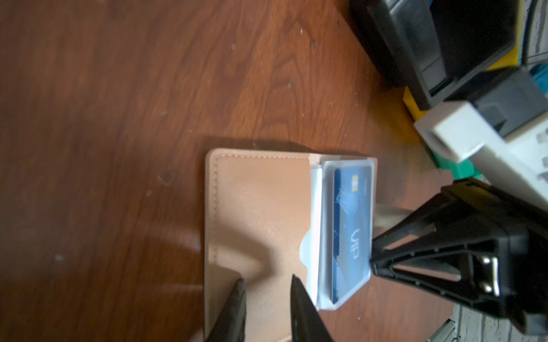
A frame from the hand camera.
Question: Work out whether point <422, 175> or point <267, 69> is the more distant one.
(A) point <267, 69> (B) point <422, 175>
Answer: B

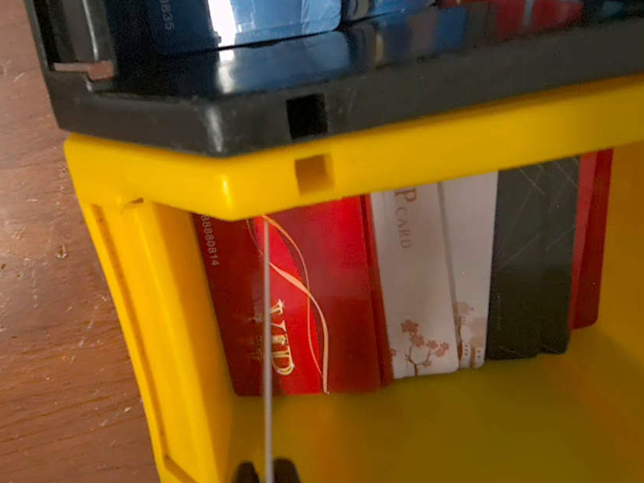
Question: Work out whether point <73, 247> or point <549, 330> is the more distant one.
(A) point <549, 330> (B) point <73, 247>
Answer: A

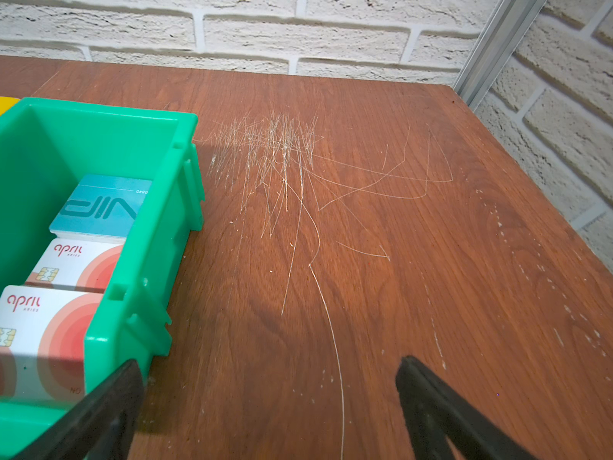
Question: Work out whether point <449, 208> or point <160, 441> is the more distant one.
(A) point <160, 441> (B) point <449, 208>
Answer: B

